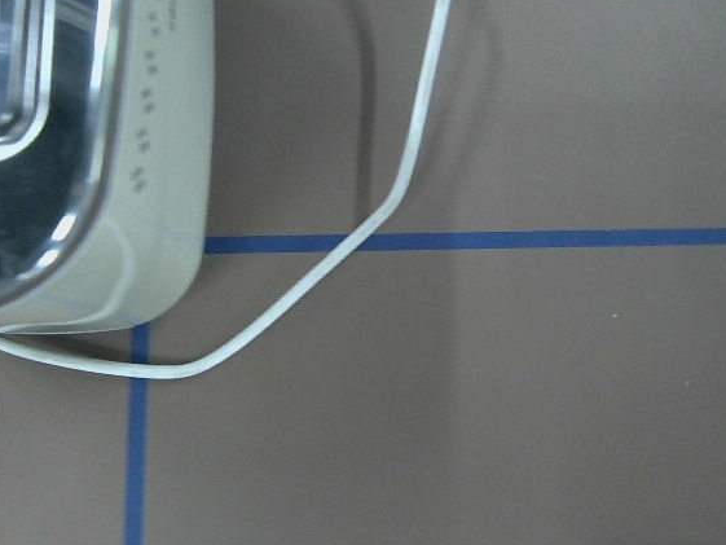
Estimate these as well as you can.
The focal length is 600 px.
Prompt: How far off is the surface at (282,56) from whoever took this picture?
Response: That's 0.34 m.

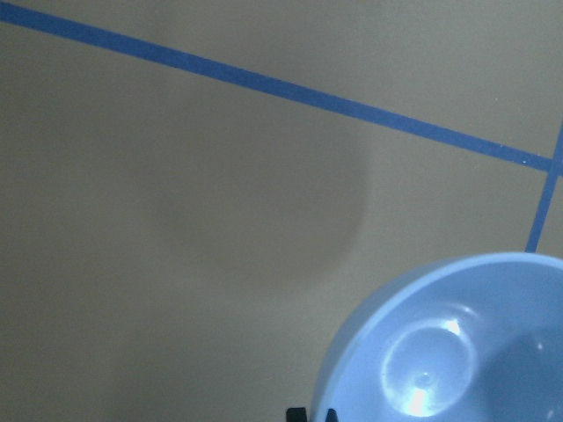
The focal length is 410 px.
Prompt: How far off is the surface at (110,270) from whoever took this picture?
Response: That's 0.26 m.

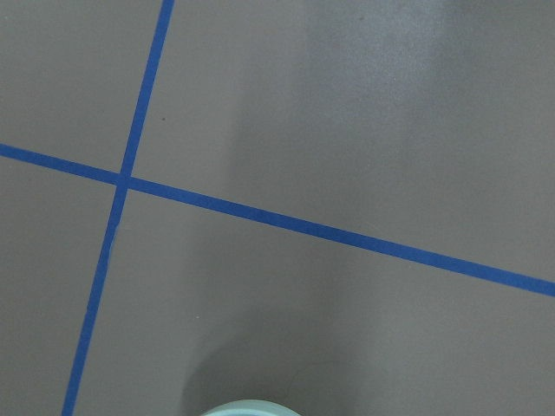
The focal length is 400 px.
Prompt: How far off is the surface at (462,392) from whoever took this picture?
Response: That's 0.29 m.

